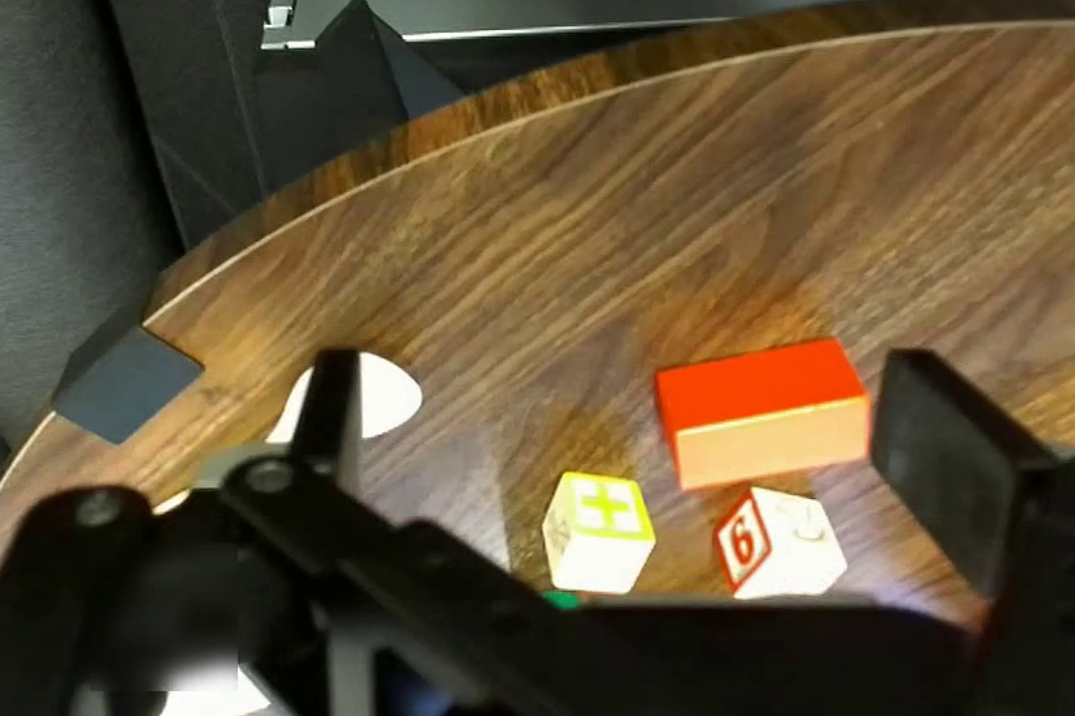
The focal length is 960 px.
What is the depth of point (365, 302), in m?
0.30
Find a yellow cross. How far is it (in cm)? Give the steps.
Location: (597, 532)
Edge pixels: (542, 529), (655, 538)
Span in the image = sqrt((655 - 542)^2 + (538 - 529)^2) = 113 px
Physical span: about 4.2 cm
Depth = focal length * physical span / span in the image = 960 * 4.2 / 113 = 35.7 cm
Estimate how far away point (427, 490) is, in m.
0.35
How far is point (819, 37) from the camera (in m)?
0.25
